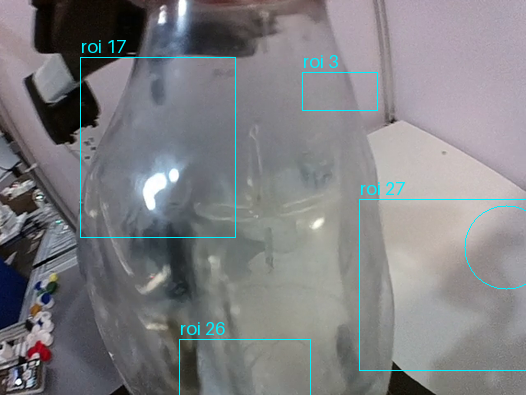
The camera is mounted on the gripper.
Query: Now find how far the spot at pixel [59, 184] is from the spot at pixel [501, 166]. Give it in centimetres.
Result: 111.3 centimeters
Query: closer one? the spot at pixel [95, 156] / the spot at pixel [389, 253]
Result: The spot at pixel [95, 156]
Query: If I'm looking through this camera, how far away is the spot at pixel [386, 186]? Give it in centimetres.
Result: 59.6 centimeters
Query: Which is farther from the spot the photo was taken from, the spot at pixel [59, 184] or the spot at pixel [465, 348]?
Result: The spot at pixel [59, 184]
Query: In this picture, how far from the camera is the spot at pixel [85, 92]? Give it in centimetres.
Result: 37.1 centimeters
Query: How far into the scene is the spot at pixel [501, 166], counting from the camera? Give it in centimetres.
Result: 51.0 centimeters
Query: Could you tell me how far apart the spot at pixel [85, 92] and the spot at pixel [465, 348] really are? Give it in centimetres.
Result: 70.5 centimeters
